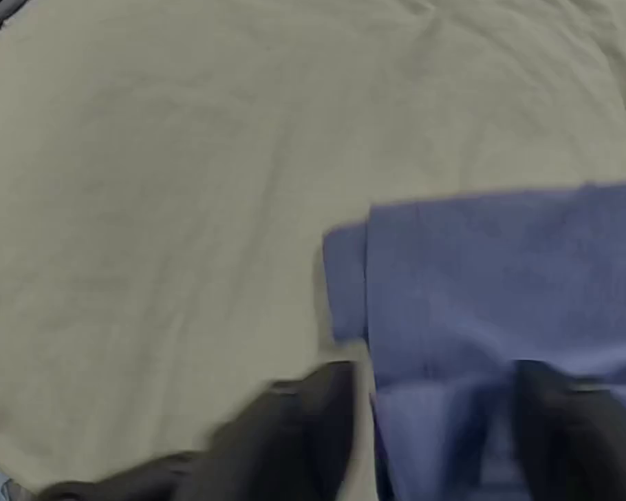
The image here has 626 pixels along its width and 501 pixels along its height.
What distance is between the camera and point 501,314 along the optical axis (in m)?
0.140

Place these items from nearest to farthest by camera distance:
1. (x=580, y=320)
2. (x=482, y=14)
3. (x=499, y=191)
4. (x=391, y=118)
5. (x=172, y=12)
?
(x=580, y=320)
(x=499, y=191)
(x=391, y=118)
(x=482, y=14)
(x=172, y=12)

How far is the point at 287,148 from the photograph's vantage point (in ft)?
0.632

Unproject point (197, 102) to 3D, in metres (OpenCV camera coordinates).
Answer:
(-0.075, -0.087, 0.228)

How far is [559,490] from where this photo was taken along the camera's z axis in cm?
6.9

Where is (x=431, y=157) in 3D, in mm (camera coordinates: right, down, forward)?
(54, -43, 172)

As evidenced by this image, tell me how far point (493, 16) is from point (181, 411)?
29.1 centimetres

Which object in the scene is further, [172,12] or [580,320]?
[172,12]

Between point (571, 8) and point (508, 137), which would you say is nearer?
point (508, 137)

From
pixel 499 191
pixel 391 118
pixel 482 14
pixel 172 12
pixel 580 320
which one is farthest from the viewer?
pixel 172 12

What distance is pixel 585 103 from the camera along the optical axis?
0.542 feet

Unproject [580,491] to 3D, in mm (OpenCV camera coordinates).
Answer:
(51, 55, 60)

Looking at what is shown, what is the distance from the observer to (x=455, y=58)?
7.85 inches

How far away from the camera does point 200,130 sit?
0.215 meters

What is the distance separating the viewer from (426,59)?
203mm

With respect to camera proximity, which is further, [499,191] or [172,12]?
[172,12]

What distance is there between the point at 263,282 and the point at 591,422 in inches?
5.11

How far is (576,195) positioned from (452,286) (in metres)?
0.073

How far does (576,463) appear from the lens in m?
0.064

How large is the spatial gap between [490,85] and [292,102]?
4.39 inches

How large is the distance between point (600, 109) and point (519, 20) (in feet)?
0.313

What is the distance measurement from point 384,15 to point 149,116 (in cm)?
17.1

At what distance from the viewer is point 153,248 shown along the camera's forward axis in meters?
0.186
